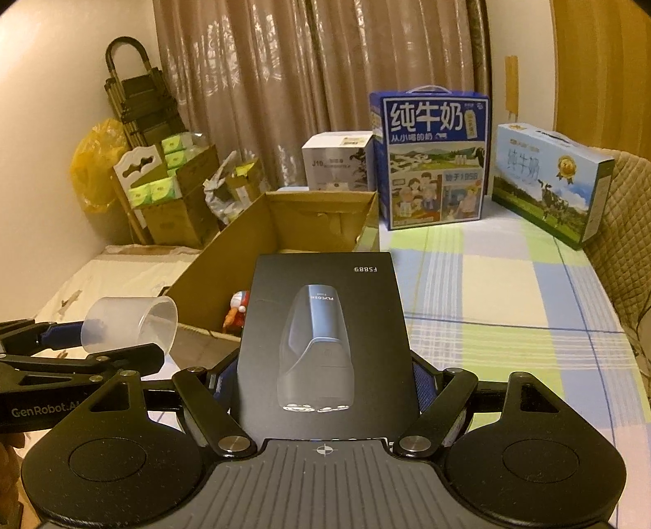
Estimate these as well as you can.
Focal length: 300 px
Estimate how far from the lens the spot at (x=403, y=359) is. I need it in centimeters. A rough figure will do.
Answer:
It's roughly 11 centimeters from the lens.
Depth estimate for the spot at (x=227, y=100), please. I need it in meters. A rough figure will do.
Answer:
Approximately 1.60 meters.
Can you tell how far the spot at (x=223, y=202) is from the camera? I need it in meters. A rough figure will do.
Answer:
Somewhere near 1.27 meters.
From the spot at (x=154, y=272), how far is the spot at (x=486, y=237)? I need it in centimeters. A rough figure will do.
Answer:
Estimated: 120 centimeters.
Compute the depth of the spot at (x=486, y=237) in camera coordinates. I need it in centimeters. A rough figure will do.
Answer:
The depth is 58 centimeters.
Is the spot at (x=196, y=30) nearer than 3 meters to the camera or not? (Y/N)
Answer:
Y.
